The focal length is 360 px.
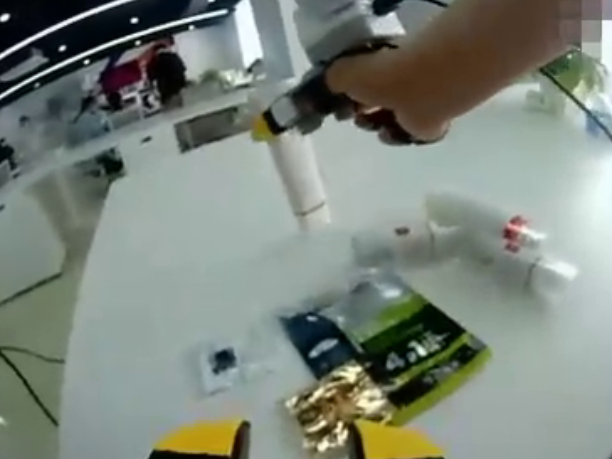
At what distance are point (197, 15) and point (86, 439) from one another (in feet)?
18.556

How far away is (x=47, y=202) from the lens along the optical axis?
2.266m

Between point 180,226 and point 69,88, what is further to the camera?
point 69,88

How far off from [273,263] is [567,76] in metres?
1.071

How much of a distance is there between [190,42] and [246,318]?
213.92 inches

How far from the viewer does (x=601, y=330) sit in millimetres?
216

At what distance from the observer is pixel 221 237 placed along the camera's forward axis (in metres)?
0.485

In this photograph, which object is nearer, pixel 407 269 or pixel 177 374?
pixel 177 374

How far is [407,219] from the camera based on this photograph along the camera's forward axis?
43.6cm

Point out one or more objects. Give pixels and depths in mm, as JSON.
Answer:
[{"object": "white table", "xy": [168, 276], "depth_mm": 421}, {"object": "white tube", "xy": [296, 180], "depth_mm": 401}]

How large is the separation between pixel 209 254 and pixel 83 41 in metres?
5.625

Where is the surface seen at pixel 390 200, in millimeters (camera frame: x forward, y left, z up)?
(489, -119, 41)

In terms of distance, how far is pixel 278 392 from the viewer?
243mm

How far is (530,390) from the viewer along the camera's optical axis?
0.194 metres

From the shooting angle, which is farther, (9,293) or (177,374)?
(9,293)

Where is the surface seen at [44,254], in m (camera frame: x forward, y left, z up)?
(2.104, 1.923, -0.143)

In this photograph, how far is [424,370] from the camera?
0.230m

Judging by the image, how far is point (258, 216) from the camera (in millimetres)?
522
